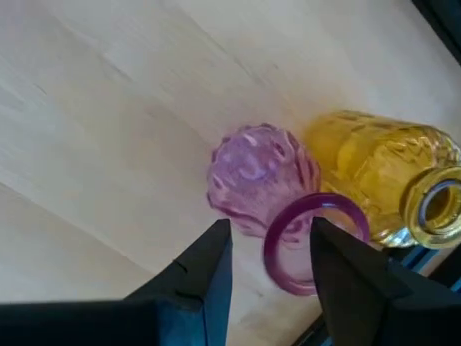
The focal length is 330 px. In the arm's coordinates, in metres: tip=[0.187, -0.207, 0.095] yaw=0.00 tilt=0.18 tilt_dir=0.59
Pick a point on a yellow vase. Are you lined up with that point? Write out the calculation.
Yellow vase: at (389, 175)
Spot straight below the gripper: (231, 170)
Error right in the picture: about 0.056 m
Error up in the picture: about 0.014 m
Picture right, in the arm's axes = (cos(yaw), sin(yaw)) = (cos(0.00), sin(0.00)) = (1.000, 0.000)
Picture up, in the arm's axes = (-sin(yaw), cos(yaw)) = (0.000, 1.000)
Move = error right * picture right + error up * picture up = 0.056 * (1.000, 0.000) + 0.014 * (0.000, 1.000) = (0.056, 0.014) m
Goal = tip + move = (0.187, -0.207) + (0.056, 0.014) = (0.243, -0.193) m
Distance to move = sqrt(0.056^2 + 0.014^2) = 0.058 m
Lined up (within 0.02 m)? 0.058 >= 0.02, so no
